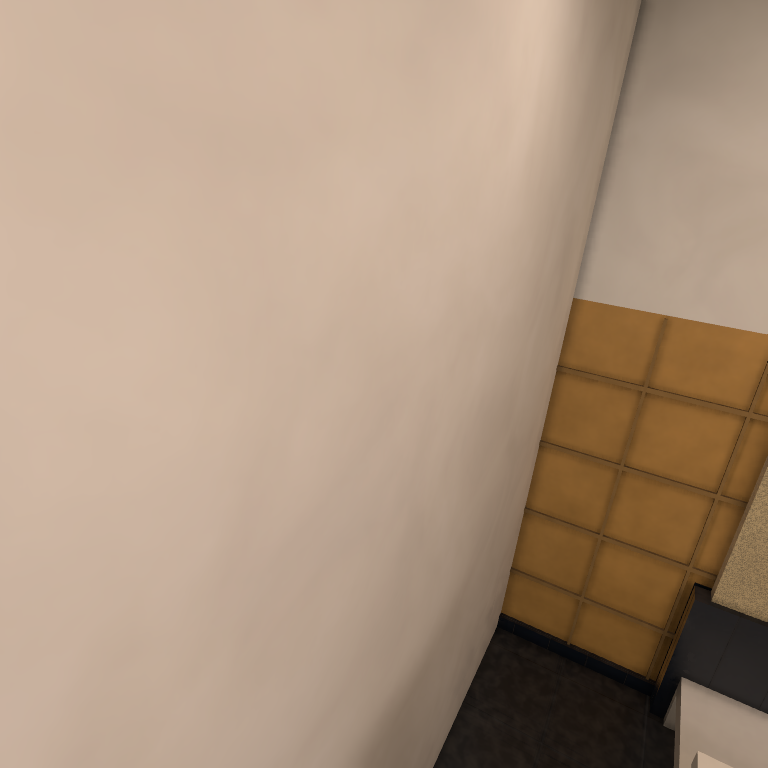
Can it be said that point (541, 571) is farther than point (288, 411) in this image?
Yes

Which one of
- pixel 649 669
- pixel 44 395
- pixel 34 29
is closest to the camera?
pixel 34 29

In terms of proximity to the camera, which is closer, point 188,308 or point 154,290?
point 154,290

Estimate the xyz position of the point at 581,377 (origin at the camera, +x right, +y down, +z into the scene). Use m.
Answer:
(0.687, -0.023, 1.891)

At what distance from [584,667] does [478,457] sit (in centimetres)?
153.8

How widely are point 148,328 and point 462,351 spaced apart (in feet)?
2.045

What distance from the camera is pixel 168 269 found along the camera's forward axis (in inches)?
12.79

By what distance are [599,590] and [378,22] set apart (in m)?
2.153

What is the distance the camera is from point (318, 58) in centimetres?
39.4

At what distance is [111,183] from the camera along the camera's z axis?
0.279 m

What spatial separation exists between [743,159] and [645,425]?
838 mm

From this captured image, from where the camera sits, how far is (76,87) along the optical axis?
25.2 centimetres

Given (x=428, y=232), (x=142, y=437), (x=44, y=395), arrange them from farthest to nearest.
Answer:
(x=428, y=232)
(x=142, y=437)
(x=44, y=395)

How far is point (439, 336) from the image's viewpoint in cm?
77.1

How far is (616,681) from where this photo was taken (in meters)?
2.154

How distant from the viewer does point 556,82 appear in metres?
0.965

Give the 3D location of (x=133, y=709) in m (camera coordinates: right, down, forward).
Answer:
(-0.184, 0.239, 0.400)

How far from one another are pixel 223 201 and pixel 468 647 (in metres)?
1.782

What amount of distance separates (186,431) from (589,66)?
1203 mm

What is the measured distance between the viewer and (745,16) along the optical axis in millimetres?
1414

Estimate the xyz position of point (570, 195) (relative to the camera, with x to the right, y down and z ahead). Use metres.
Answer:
(0.459, -0.464, 1.337)

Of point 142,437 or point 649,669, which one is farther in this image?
point 649,669

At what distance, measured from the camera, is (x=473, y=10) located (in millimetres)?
597
